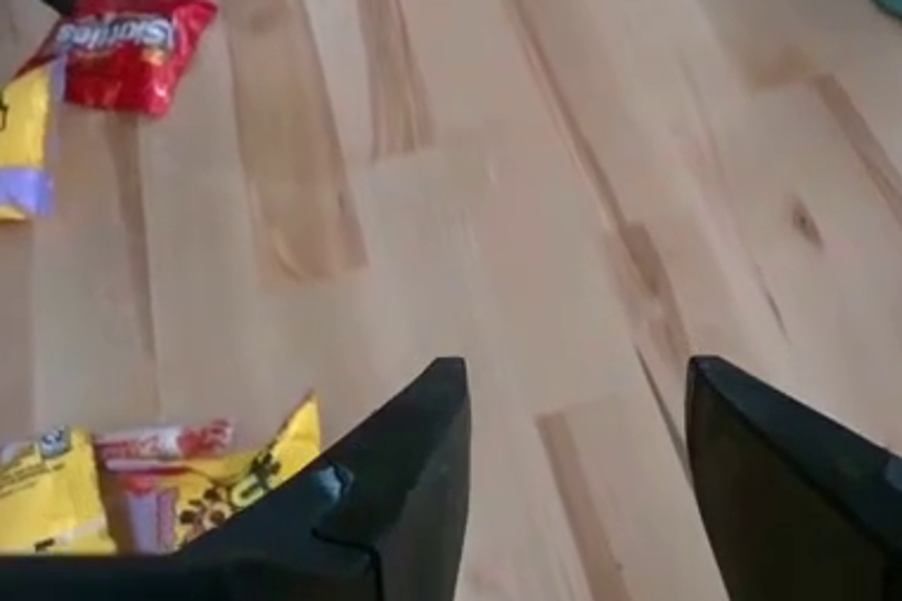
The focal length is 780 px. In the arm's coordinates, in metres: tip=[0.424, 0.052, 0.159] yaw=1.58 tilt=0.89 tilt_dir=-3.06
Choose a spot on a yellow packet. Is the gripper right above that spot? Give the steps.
Yellow packet: at (188, 498)
Where the gripper would land: (601, 580)
Gap right in the image ≈ -0.130 m
Gap up in the image ≈ 0.021 m
Image right, in the arm's axes = (cos(yaw), sin(yaw)) = (cos(1.58), sin(1.58)) = (-0.009, 1.000)
Image up, in the arm's axes = (-sin(yaw), cos(yaw)) = (-1.000, -0.009)
Move = gap right · image right + gap up · image up = -0.130 · (-0.009, 1.000) + 0.021 · (-1.000, -0.009) = (-0.020, -0.130) m
New position = tip + move = (0.424, 0.052) + (-0.020, -0.130) = (0.404, -0.078) m
Length of the move = √((-0.020)² + (-0.130)²) = 0.132 m
Lined up (within 0.02 m)? 0.132 ≥ 0.02, so no
